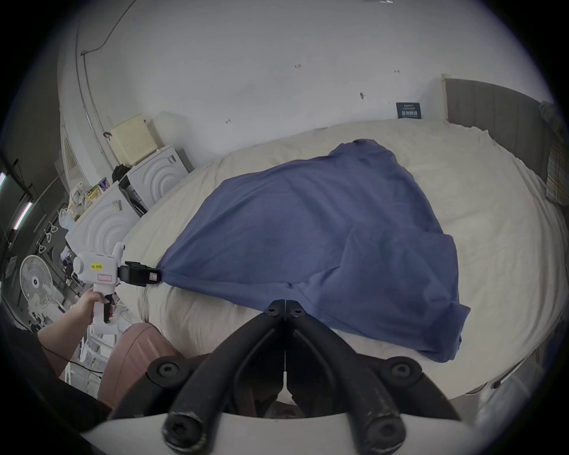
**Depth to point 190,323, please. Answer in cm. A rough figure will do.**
23

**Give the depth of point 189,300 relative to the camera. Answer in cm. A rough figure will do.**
27

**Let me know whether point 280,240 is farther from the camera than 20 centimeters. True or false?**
true

